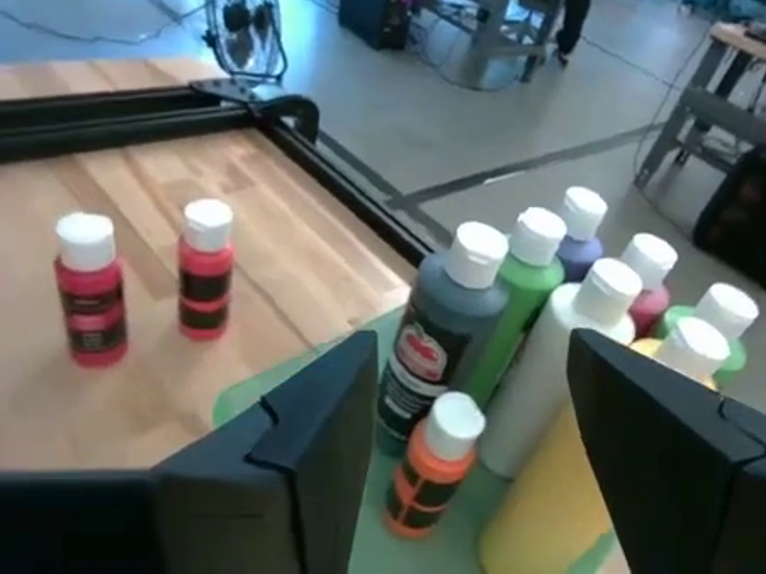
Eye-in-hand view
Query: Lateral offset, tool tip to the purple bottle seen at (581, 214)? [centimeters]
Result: 7.8 cm right.
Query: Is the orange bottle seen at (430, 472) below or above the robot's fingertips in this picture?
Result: In the picture, the orange bottle seen at (430, 472) is below the robot's fingertips.
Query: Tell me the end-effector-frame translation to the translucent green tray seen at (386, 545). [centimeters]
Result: Move 3.7 cm left, 20.5 cm down and 13.9 cm forward.
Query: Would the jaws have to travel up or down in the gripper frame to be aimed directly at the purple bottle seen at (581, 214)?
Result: To aim directly at the purple bottle seen at (581, 214), the end effector must shift, in its own frame, down.
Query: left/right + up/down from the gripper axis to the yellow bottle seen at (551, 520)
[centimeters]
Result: The alignment correction needed for the yellow bottle seen at (551, 520) in the gripper frame is 4.6 cm right and 15.3 cm down.
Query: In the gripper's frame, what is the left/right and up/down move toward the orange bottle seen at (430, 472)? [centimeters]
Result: To center the orange bottle seen at (430, 472) on the tool axis, the gripper moves 1.2 cm left and 13.8 cm down.
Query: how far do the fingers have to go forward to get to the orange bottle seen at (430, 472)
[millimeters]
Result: Close to 124 mm.
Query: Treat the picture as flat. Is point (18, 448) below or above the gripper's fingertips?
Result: In the picture, point (18, 448) is below the gripper's fingertips.
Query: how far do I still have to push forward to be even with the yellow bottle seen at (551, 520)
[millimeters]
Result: Approximately 108 mm.
